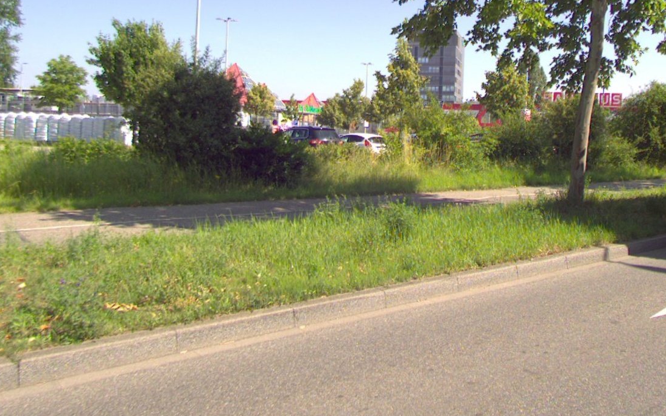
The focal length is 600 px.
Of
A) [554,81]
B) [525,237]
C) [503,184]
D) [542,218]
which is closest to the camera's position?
[525,237]

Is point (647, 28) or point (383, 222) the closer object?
point (383, 222)

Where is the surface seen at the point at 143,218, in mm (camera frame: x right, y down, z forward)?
(-3230, 155, 10576)

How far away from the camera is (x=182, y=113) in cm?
1479

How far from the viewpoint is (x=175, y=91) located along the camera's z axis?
14599 millimetres

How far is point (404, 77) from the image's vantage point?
91.4 feet

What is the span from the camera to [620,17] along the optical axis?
40.9 feet

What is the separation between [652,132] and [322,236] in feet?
79.4

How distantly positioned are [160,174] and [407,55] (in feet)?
57.7

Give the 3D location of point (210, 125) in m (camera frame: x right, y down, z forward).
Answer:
(-3.00, -1.94, 14.82)

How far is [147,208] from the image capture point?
11.9m

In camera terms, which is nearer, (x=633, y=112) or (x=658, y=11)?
(x=658, y=11)

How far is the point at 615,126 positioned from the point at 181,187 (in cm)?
2257

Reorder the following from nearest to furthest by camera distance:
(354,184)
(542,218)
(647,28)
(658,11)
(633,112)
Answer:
(542,218)
(658,11)
(647,28)
(354,184)
(633,112)

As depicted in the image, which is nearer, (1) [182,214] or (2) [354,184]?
(1) [182,214]

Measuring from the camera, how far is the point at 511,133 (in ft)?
73.1

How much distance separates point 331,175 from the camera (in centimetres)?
1610

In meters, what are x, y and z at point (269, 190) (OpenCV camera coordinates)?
(-1.51, -0.40, 14.43)

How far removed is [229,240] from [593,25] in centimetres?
745

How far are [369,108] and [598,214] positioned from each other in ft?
158

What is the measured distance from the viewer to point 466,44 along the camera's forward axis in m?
13.0

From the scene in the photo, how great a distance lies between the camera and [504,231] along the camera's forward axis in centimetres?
780

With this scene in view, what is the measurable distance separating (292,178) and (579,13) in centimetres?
786
